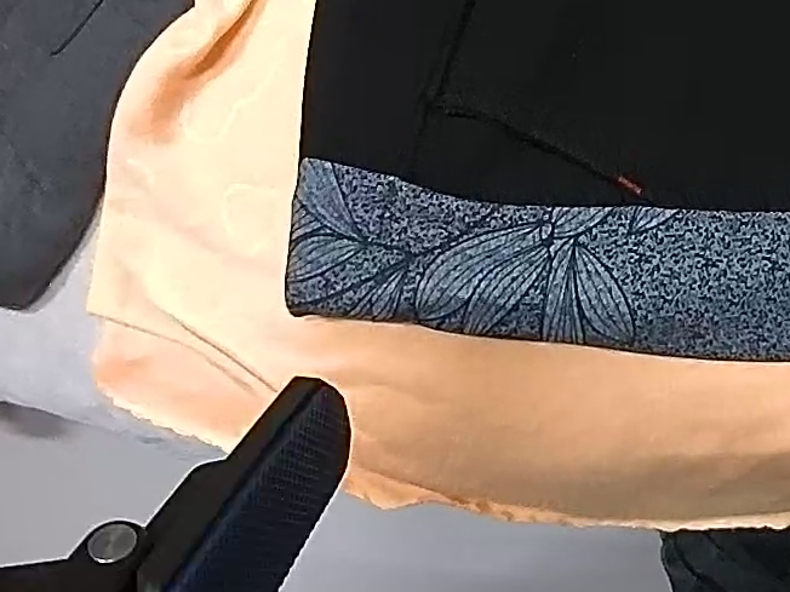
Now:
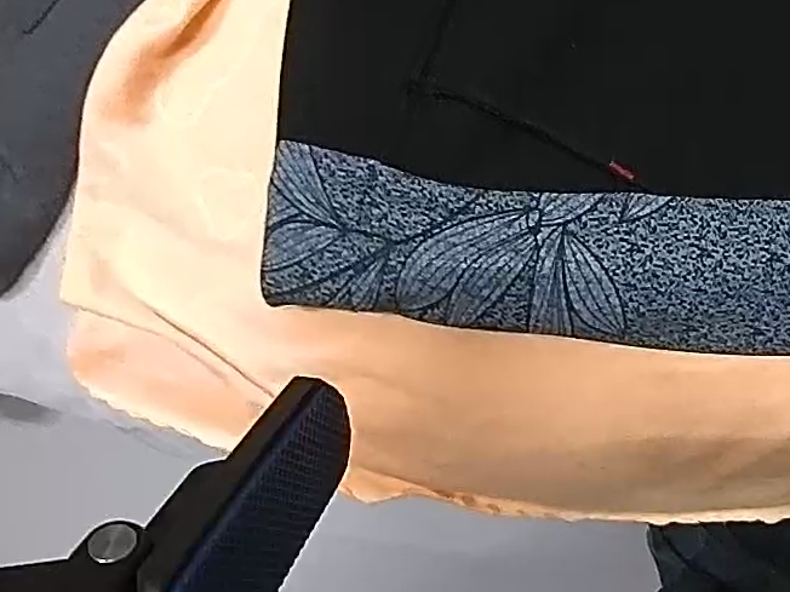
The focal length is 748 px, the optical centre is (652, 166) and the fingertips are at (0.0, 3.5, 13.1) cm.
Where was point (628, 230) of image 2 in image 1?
[636, 242]
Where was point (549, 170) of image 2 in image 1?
[560, 183]
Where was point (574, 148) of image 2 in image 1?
[584, 161]
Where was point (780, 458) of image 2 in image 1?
[785, 462]
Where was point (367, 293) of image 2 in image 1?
[387, 303]
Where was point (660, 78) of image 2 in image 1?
[666, 95]
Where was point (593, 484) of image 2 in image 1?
[602, 489]
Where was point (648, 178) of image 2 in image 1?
[654, 191]
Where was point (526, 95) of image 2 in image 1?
[538, 111]
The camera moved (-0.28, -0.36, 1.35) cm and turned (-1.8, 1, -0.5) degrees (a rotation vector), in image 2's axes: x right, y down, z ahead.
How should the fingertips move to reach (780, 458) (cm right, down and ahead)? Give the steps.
In image 1: (785, 462)
Lens distortion: too large to triangulate
Depth by eye ~ 30.1 cm
Right of the camera ~ 5.5 cm
Down from the camera ~ 12.5 cm
From the fingertips = (right, down, depth) - fingertips = (5.5, 12.5, 30.1) - (0.0, 3.5, 13.1) = (5.5, 9.0, 17.0) cm
If I closed now, would that point be between the fingertips? no
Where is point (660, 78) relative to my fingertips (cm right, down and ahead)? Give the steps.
In image 1: (666, 95)
Lens distortion: small
With the camera's turn undone = (666, 95) rotated by (1.8, -1, 0.5) degrees = (654, 71)
Parallax in y = 71 - 78 = -7 px, too small to triangulate
Depth by eye ~ 26.3 cm
Right of the camera = (x - centre x) * depth / focal length = (660 - 652) * 26.3 / 748 = 0.3 cm
Down from the camera = (y - centre y) * depth / focal length = (78 - 166) * 26.3 / 748 = -3.1 cm
From the fingertips = (right, down, depth) - fingertips = (0.3, -3.1, 26.3) - (0.0, 3.5, 13.1) = (0.3, -6.6, 13.2) cm
If I closed now, would that point be between the fingertips? no
